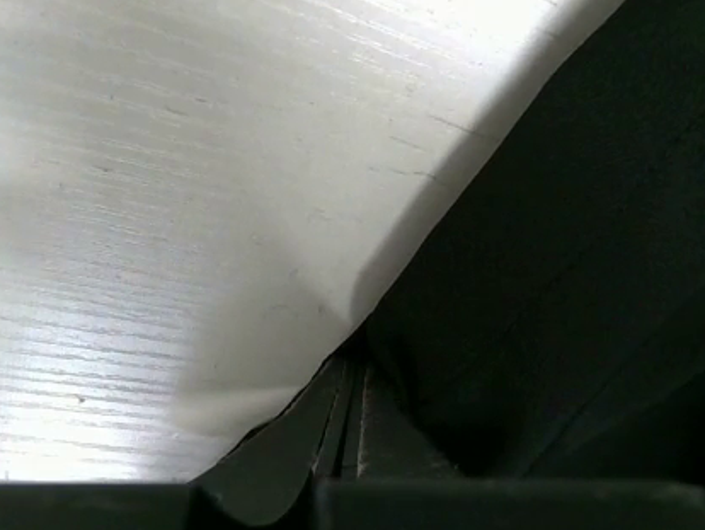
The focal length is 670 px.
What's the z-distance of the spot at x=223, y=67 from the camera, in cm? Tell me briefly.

Close to 9.3cm.

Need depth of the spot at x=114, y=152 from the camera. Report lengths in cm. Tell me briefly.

Roughly 10.0cm from the viewpoint.

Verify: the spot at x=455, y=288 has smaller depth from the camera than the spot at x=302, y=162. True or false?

False.

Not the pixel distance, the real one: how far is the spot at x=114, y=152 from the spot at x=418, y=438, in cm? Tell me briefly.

6.1cm

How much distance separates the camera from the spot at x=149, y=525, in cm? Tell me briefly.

3.3cm.

